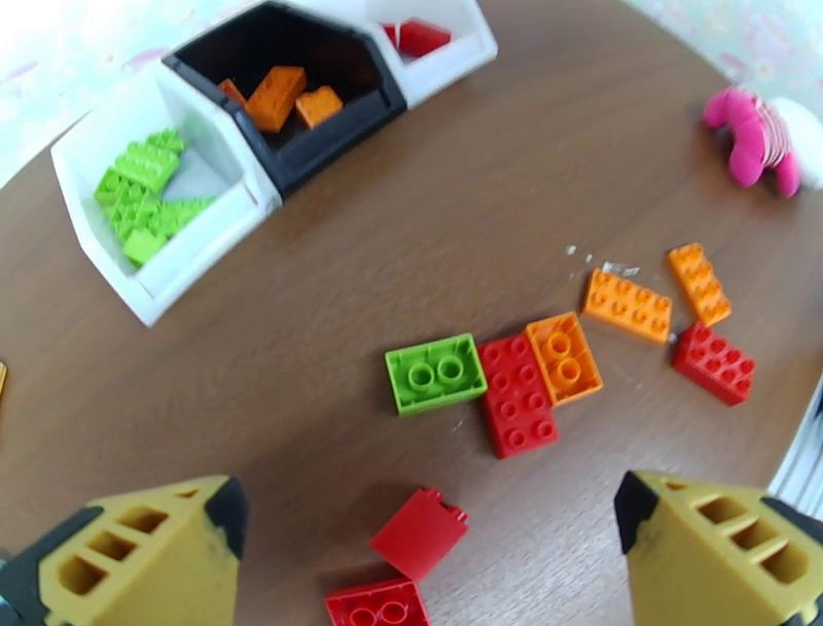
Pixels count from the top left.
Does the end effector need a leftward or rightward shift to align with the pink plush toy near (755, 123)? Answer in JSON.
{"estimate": "right"}

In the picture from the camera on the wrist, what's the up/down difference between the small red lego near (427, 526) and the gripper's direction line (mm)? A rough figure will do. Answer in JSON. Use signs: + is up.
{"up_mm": -94}

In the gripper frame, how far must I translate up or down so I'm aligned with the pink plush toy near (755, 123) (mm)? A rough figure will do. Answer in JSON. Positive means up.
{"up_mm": 106}

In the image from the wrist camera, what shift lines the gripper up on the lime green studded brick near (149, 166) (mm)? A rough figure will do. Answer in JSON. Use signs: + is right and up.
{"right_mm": -206, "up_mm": 53}

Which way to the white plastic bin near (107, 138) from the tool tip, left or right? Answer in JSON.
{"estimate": "left"}

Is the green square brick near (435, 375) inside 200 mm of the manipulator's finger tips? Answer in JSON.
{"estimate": true}

